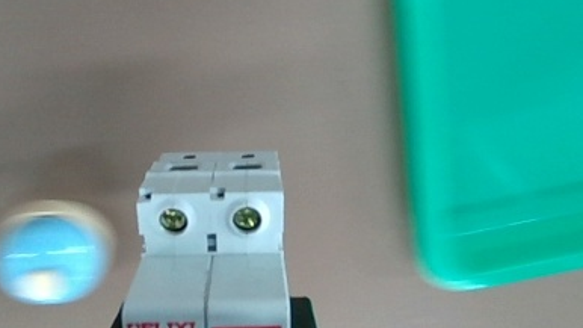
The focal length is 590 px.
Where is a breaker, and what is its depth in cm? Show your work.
Location: (212, 295)
Edges: (123, 314), (290, 314)
Span in the image = 290 - 123 = 167 px
Real span ~ 3.7 cm
Distance = focal length * real span / span in the image = 590 * 3.7 / 167 = 13.1 cm
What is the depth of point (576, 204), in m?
0.398
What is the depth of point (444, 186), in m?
0.383
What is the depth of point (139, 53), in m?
0.328
